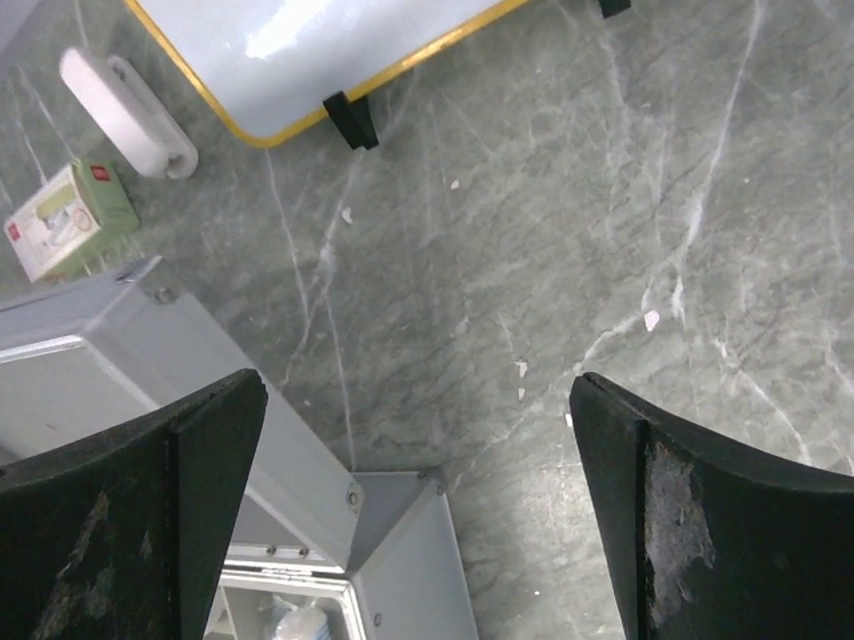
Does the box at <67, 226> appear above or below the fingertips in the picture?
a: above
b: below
a
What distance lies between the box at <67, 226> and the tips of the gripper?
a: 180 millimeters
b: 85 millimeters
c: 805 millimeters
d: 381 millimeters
d
